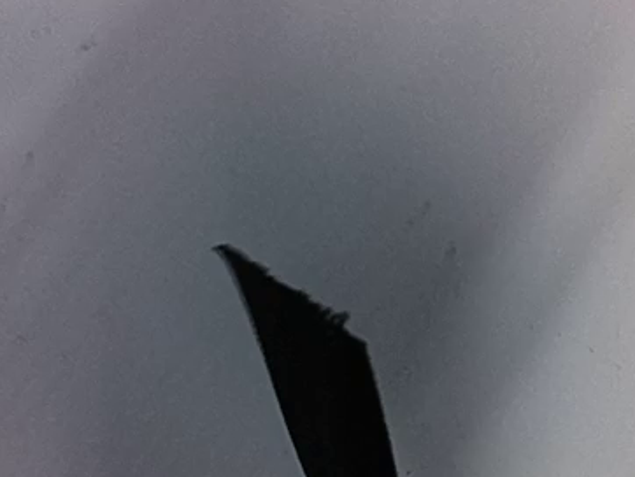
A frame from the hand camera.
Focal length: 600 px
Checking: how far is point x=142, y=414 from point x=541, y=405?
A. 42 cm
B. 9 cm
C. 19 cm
B

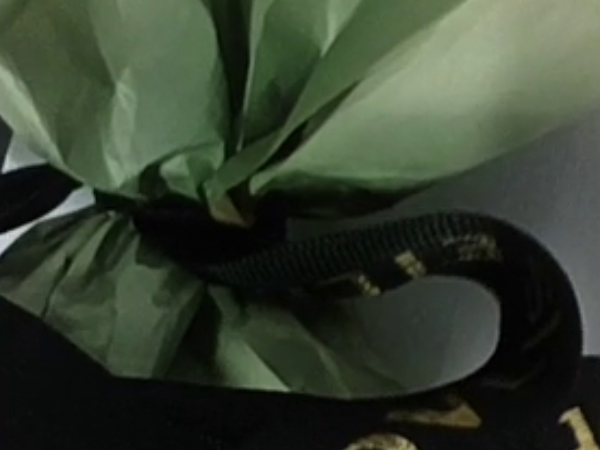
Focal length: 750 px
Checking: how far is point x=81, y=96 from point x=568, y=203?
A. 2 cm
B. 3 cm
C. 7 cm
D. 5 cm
C

